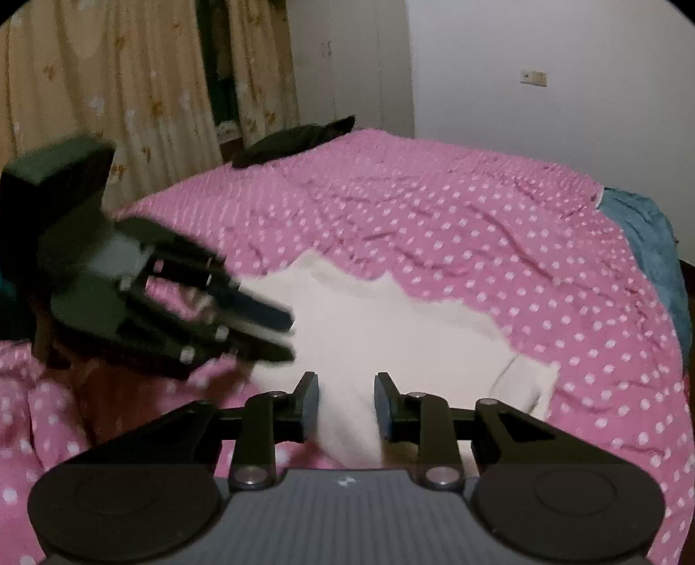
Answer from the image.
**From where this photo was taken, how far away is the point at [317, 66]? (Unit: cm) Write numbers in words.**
One hundred ninety-five centimetres.

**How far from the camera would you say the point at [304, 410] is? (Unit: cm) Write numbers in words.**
Ten centimetres.

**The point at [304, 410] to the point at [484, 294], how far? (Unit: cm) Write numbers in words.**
Twenty-seven centimetres.

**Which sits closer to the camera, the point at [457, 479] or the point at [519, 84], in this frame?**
The point at [457, 479].

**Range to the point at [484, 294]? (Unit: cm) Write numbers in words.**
Thirty-two centimetres.

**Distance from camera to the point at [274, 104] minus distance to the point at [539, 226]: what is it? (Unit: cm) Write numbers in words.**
One hundred seventy-eight centimetres.

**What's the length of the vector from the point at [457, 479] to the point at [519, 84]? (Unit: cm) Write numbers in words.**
Two hundred twenty-five centimetres.

